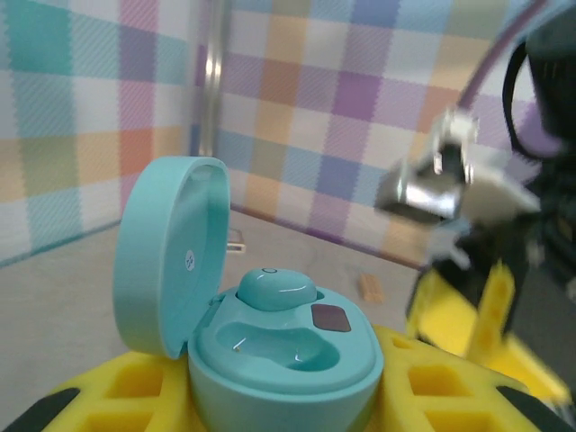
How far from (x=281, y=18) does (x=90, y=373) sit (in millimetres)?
816

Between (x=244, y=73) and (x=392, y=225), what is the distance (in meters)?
0.480

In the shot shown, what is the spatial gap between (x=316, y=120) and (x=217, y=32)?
0.295 meters

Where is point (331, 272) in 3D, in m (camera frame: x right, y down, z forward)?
(0.086, 0.097, 0.626)

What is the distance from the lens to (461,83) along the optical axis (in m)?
0.649

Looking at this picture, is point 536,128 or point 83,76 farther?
point 536,128

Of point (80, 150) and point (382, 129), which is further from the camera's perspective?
point (382, 129)

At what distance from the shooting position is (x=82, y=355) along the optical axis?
367 mm

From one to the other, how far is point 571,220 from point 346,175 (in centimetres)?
62.7

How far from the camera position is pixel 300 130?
796mm

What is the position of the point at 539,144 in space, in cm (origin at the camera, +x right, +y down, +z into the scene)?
(46.0, -13.0, 62.7)

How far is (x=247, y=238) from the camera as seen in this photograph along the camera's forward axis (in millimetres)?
701

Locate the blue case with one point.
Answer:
(288, 360)

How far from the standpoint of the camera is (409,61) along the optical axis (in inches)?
26.49

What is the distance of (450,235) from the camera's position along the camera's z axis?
0.726 meters

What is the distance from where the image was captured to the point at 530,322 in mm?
148

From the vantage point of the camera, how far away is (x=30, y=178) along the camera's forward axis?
20.31 inches
